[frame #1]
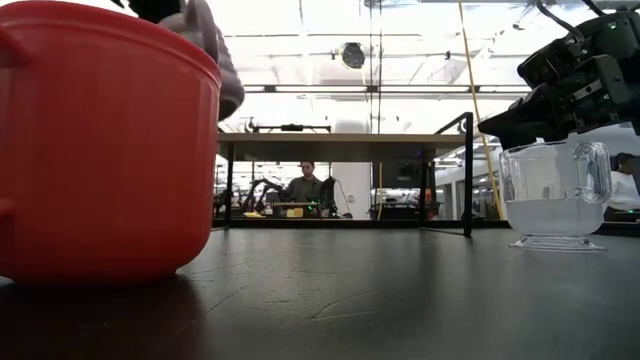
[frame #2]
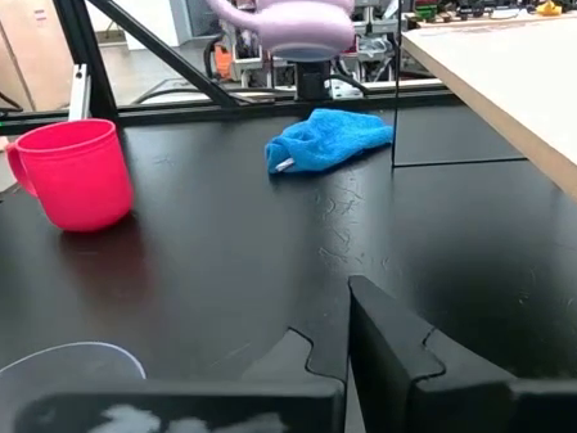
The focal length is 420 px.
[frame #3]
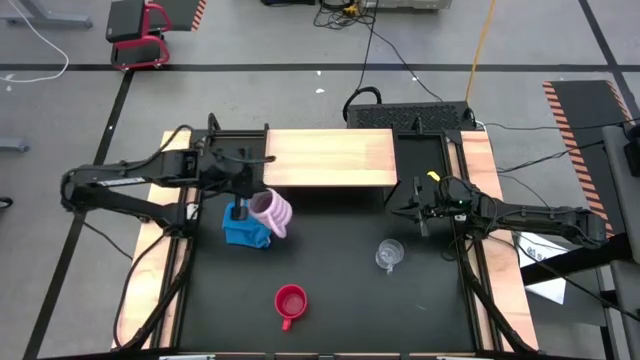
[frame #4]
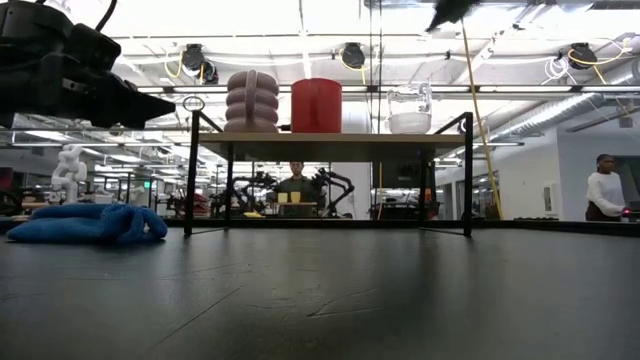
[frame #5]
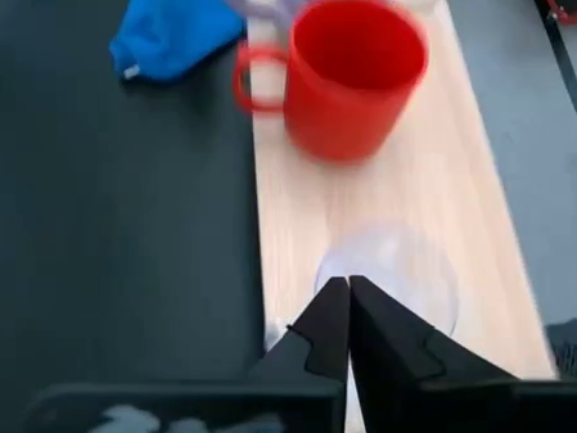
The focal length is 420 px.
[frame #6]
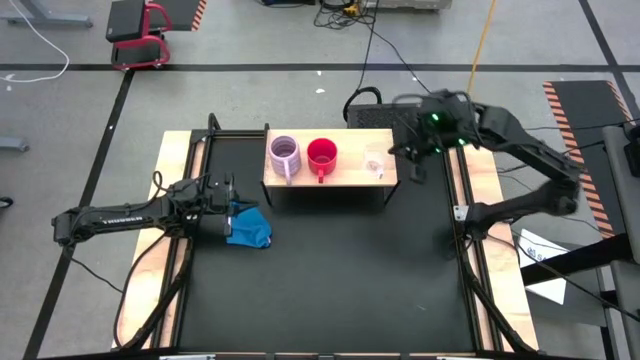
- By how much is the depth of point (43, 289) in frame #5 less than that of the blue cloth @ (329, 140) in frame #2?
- 107 millimetres
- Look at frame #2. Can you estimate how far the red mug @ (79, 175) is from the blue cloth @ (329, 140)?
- approximately 278 millimetres
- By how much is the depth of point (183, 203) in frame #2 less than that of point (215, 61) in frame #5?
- 74 millimetres
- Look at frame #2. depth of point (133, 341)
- approximately 286 millimetres
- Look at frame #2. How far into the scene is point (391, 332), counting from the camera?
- approximately 71 millimetres
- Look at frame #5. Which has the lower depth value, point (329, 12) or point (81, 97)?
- point (329, 12)
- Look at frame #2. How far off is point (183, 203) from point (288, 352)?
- approximately 409 millimetres
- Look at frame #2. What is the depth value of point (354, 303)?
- approximately 85 millimetres
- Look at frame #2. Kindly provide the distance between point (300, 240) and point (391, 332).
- approximately 303 millimetres
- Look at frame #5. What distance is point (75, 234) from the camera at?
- approximately 428 millimetres
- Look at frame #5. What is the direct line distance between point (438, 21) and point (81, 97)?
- approximately 398 millimetres
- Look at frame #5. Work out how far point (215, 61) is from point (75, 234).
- approximately 268 millimetres
